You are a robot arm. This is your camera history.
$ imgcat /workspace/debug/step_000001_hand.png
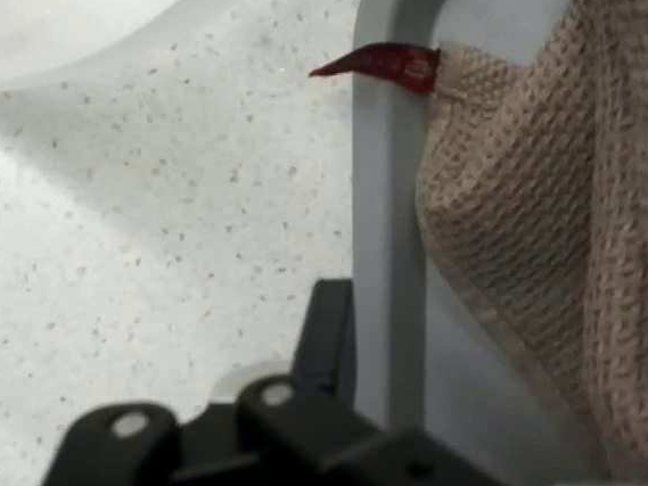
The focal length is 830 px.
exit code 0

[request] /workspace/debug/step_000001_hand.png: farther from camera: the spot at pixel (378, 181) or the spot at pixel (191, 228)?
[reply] The spot at pixel (191, 228) is further.
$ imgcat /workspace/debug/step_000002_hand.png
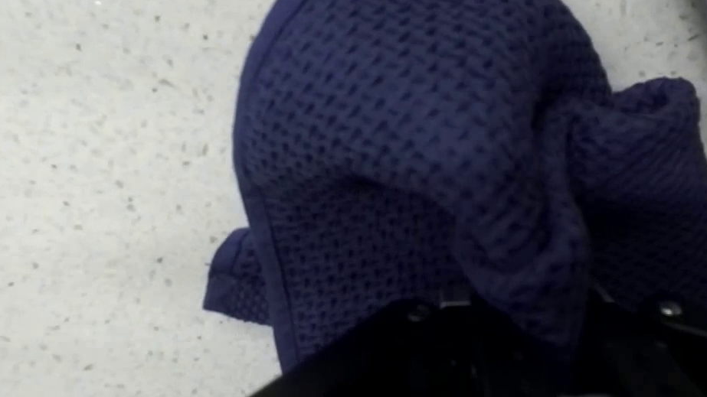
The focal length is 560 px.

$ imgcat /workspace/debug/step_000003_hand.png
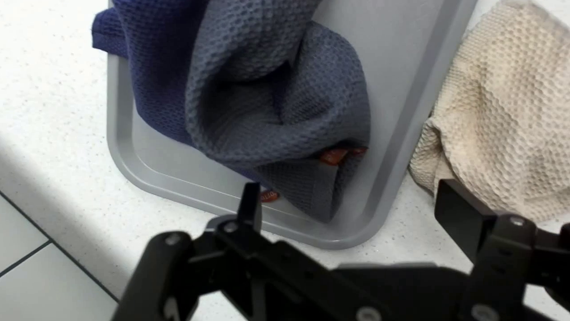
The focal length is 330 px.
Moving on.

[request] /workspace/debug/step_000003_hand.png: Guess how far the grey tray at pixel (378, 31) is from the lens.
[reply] Looks like 0.276 m.
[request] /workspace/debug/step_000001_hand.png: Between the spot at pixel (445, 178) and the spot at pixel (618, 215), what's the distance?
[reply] 0.059 m or so.
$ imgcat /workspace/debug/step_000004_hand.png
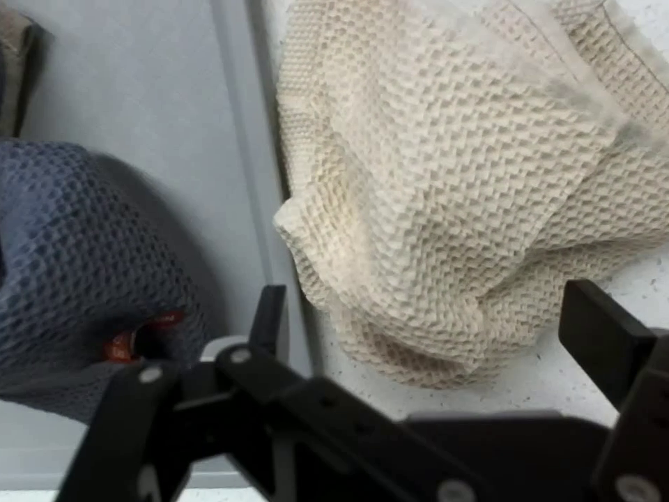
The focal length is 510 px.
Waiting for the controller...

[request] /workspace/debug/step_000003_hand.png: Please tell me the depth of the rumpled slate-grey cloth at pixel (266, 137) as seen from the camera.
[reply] 0.215 m from the camera.
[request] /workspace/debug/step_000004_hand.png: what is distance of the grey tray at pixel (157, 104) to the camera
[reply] Roughly 0.243 m from the viewpoint.
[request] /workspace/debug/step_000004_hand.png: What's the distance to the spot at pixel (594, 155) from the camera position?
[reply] Roughly 0.171 m from the viewpoint.
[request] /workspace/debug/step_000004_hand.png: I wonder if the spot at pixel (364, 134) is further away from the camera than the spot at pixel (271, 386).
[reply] yes
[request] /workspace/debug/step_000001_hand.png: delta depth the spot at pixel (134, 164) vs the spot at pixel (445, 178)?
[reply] 0.055 m, approximately.
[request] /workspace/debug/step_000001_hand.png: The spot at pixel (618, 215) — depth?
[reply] Estimated at 0.189 m.
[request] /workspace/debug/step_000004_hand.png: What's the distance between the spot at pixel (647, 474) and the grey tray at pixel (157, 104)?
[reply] Around 0.237 m.
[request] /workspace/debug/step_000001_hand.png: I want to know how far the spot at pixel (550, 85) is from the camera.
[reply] About 0.200 m from the camera.
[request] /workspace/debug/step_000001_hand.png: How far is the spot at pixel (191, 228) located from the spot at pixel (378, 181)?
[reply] roughly 0.074 m
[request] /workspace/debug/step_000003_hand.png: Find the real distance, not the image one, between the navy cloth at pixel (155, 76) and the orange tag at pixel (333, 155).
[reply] It comes to 0.158 m.
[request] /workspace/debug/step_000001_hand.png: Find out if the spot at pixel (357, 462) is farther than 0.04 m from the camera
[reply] yes
